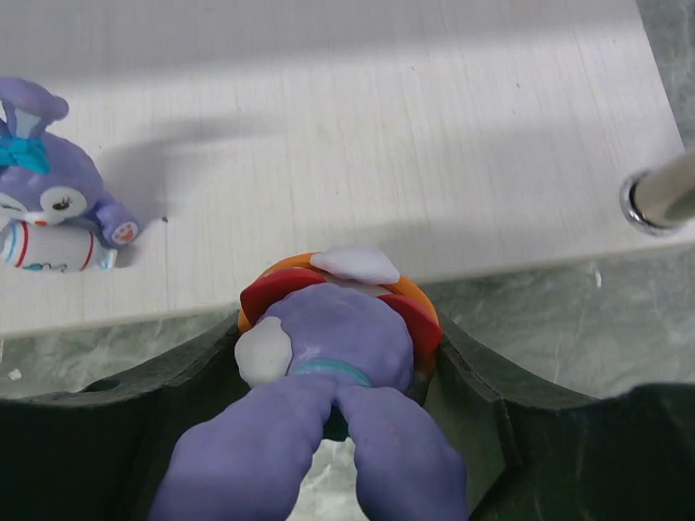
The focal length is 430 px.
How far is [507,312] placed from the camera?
0.785 ft

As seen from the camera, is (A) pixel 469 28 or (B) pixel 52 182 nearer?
(B) pixel 52 182

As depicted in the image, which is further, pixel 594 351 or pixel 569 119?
pixel 594 351

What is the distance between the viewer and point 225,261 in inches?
7.05

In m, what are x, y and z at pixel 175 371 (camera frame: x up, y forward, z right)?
(-0.023, 0.084, -0.036)

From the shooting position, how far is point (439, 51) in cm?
20.1

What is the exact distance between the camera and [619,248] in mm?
181

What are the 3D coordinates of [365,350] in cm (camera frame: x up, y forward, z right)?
(-2.0, 9.2, 0.2)

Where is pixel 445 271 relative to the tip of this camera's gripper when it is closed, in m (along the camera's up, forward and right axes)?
(0.013, 0.029, 0.043)

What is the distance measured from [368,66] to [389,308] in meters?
0.14

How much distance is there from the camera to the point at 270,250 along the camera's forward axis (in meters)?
0.18

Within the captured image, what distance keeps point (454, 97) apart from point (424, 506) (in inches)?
6.95

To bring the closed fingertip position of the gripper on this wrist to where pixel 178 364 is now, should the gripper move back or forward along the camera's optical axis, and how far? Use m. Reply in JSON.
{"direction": "back", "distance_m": 0.060}

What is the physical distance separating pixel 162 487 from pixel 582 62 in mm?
232

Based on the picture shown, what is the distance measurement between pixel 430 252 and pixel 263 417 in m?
0.12

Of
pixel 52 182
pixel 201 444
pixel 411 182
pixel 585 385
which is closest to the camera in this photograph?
pixel 201 444

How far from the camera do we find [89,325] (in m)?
0.18

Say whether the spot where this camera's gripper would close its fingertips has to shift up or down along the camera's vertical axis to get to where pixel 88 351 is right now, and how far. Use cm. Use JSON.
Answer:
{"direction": "down", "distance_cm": 3.3}

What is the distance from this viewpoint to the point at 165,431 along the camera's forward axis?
0.234ft

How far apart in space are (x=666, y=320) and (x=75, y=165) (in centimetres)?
29.4

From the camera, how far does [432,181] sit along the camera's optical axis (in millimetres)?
187

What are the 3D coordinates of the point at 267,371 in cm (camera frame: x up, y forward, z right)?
(-2.4, 8.9, -1.8)

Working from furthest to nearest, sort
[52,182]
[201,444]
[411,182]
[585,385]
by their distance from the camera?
1. [585,385]
2. [411,182]
3. [52,182]
4. [201,444]

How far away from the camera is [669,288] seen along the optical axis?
0.24m

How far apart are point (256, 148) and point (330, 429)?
0.14 metres

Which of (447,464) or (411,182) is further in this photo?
(411,182)

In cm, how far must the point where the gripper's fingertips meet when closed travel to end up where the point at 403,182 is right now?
6.9
